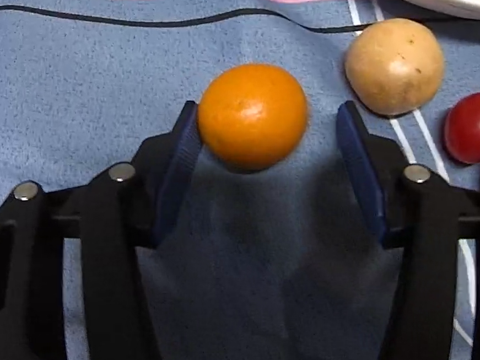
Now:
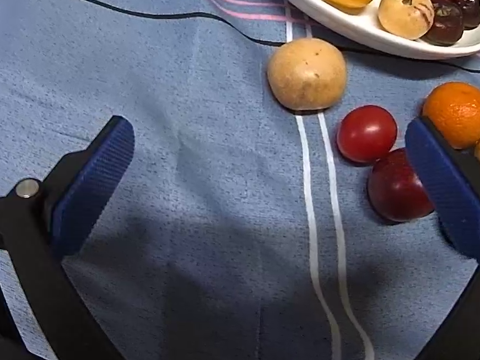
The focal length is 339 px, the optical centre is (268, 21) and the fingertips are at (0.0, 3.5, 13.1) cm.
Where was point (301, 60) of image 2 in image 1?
[395, 54]
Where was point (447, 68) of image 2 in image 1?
out of view
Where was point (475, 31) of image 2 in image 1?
out of view
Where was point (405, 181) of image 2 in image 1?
out of view
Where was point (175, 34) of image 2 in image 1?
[214, 44]
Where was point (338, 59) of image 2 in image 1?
[434, 43]
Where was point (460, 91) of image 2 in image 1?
out of view
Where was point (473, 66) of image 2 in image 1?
out of view
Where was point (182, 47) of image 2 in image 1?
[228, 61]
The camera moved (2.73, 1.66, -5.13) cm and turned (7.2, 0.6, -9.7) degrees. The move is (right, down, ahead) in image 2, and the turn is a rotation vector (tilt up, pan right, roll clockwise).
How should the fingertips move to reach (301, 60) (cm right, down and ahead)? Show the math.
Same point in image 1: (395, 54)
Lens distortion: small
Corrected for the turn = (395, 54) rotated by (-7.2, -0.6, 9.7) degrees = (383, 119)
Shift in x = 383 - 301 = 82 px
Pixels from centre = 383 - 268 = 115 px
Depth = (focal length * move right - pixels from centre * move ahead) / shift = (339 * 2.73 - 115 * (-5.13)) / 82 = (925.47 - (-589.95)) / 82 = 1515.42 / 82 = 18.5 cm
Right of the camera = (x - centre x) * depth / focal length = (301 - 268) * 18.5 / 339 = 1.8 cm
Down from the camera = (y - centre y) * depth / focal length = (60 - 21) * 18.5 / 339 = 2.1 cm
Offset = (right, down, depth) - fingertips = (1.8, 2.1, 18.5) - (0.0, 3.5, 13.1) = (1.8, -1.4, 5.4) cm
Would the fingertips close on that exact spot? no
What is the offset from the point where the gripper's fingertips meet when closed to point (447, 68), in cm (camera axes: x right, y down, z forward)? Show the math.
Same point in image 1: out of view, so can't triangulate
Estimated depth ~ 23.3 cm
Right of the camera ~ 13.8 cm
Down from the camera ~ 3.6 cm
Offset = (right, down, depth) - fingertips = (13.8, 3.6, 23.3) - (0.0, 3.5, 13.1) = (13.8, 0.1, 10.2) cm
Would the fingertips close on that exact spot? no
